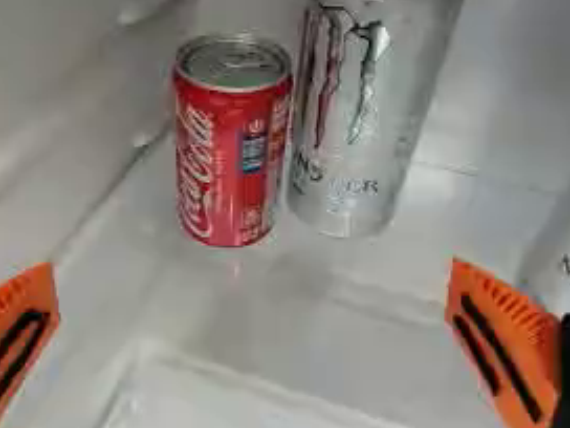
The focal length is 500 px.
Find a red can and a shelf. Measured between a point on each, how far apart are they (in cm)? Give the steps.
Red can: at (231, 145), depth: about 22.2 cm
Shelf: at (248, 416), depth: about 36.8 cm
Offset in the image plane: about 19.4 cm
Depth offset = 36.8 - 22.2 = 14.6 cm
Total distance = sqrt(offset in the image plane^2 + depth offset^2) = sqrt(19.4^2 + 14.6^2) = 24.3 cm
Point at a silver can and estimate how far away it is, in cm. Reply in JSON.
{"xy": [380, 84], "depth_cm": 21.8}
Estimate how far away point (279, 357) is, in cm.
38.9
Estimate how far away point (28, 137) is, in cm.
22.0
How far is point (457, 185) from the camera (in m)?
0.349
